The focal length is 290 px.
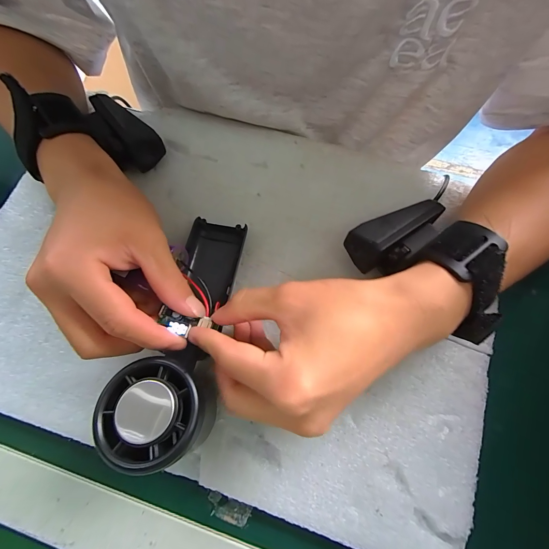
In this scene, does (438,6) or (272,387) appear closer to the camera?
(272,387)

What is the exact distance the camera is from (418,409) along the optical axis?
7.73 inches

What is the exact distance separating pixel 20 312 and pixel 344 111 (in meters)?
0.303

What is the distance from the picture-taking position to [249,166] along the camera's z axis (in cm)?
25.0

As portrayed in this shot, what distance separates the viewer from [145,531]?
0.625 ft

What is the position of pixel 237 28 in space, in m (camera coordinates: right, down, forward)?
(-0.024, -0.159, 0.187)

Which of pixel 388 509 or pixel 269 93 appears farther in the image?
pixel 269 93

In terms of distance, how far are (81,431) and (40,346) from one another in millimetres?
70

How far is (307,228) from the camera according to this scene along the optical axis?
23.7cm

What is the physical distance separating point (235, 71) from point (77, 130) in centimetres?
12.3

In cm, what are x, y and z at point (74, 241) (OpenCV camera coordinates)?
(-10.2, -1.7, 14.8)

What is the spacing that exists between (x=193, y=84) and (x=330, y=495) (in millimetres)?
304

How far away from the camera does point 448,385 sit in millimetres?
200

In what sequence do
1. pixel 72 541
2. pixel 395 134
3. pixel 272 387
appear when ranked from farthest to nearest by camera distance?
pixel 395 134, pixel 72 541, pixel 272 387

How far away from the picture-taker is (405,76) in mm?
205

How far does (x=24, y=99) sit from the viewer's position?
182mm

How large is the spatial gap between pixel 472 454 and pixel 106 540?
0.247 meters

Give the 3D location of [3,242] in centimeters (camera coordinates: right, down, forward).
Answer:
(-22.1, -2.6, 23.5)

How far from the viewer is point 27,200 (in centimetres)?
24.7

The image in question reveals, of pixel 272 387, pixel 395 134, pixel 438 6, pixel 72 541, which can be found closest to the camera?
pixel 272 387

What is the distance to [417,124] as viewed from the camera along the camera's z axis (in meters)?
0.236

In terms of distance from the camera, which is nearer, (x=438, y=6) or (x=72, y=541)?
(x=438, y=6)

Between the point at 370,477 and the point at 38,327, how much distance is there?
0.258 metres
